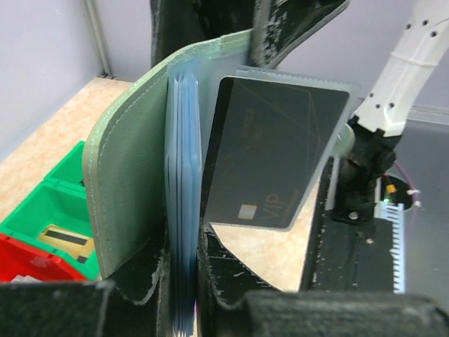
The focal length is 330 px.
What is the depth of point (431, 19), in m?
0.43
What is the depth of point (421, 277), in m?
0.50
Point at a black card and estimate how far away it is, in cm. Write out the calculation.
Position in the image: (276, 124)
Endpoints: (209, 147), (322, 163)
Apparent size = √((322 − 209)² + (163 − 147)²) = 114 px
True size ≈ 5.2 cm
Depth = focal length × true size / apparent size = 330 × 5.2 / 114 = 15.1 cm
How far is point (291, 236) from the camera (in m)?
0.58
